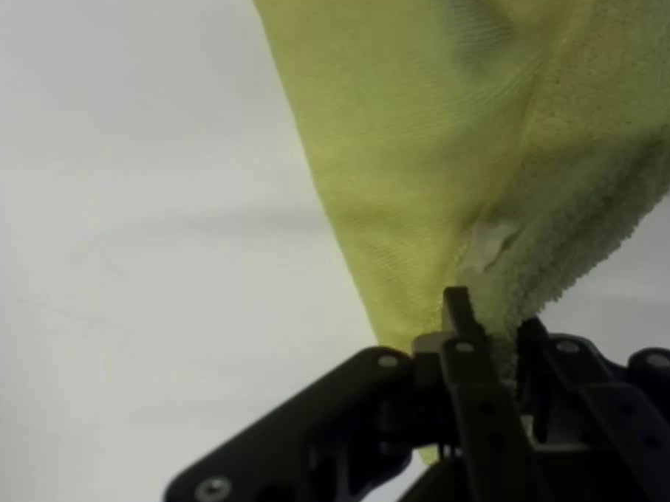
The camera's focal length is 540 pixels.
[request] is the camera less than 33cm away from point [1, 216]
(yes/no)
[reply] Yes.
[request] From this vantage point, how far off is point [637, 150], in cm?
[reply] 16.6cm.
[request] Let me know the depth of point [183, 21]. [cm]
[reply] 21.0cm.
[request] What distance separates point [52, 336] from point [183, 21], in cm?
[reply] 16.9cm.
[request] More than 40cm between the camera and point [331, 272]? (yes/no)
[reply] No.
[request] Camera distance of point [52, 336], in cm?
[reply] 28.3cm.
